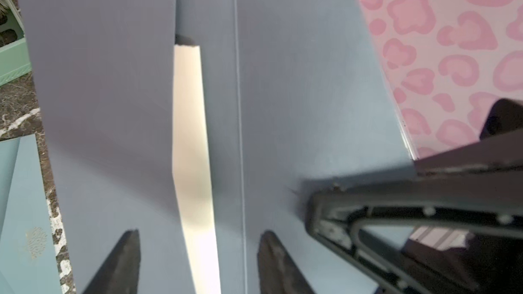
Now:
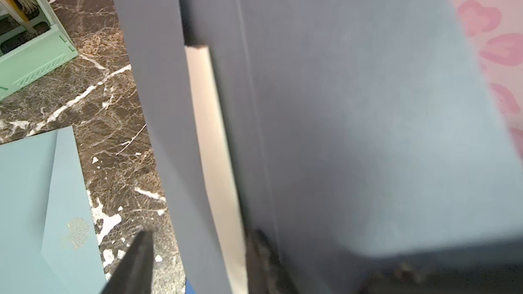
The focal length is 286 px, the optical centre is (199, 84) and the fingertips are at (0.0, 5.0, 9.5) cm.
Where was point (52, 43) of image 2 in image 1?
[22, 51]
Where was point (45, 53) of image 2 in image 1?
[14, 60]
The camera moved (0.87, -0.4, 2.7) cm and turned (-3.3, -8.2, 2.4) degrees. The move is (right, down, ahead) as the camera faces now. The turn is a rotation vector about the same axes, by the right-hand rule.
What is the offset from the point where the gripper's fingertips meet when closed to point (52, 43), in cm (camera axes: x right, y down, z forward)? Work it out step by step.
In image 1: (22, 51)
Lens distortion: small
With the camera's turn undone = (22, 51) rotated by (3.3, 8.2, -2.4) degrees = (72, 43)
Parallax in x = 72 - 52 = 20 px
Pixels from centre = 72 - 199 = -127 px
Depth = (focal length · move right - pixels from centre · move ahead) / parallax = (286 · 0.87 - (-127) · 2.7) / 20 = (248.82 - (-342.9)) / 20 = 591.72 / 20 = 29.6 cm
Right of the camera ≈ -15.2 cm
Down from the camera ≈ -4.0 cm
Offset = (right, down, depth) - fingertips = (-15.2, -4.0, 29.6) - (0.0, 5.0, 9.5) = (-15.2, -9.0, 20.1) cm
Between the fingers? no
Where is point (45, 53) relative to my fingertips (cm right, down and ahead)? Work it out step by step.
In image 1: (14, 60)
Lens distortion: small
With the camera's turn undone = (14, 60) rotated by (3.3, 8.2, -2.4) degrees = (66, 52)
Parallax in x = 66 - 45 = 21 px
Pixels from centre = 66 - 199 = -133 px
Depth = (focal length · move right - pixels from centre · move ahead) / parallax = (286 · 0.87 - (-133) · 2.7) / 21 = (248.82 - (-359.1)) / 21 = 607.92 / 21 = 28.9 cm
Right of the camera = (x - centre x) · depth / focal length = (45 - 199) · 28.9 / 286 = -15.6 cm
Down from the camera = (y - centre y) · depth / focal length = (53 - 84) · 28.9 / 286 = -3.1 cm
Offset = (right, down, depth) - fingertips = (-15.6, -3.1, 28.9) - (0.0, 5.0, 9.5) = (-15.6, -8.1, 19.4) cm
Between the fingers? no
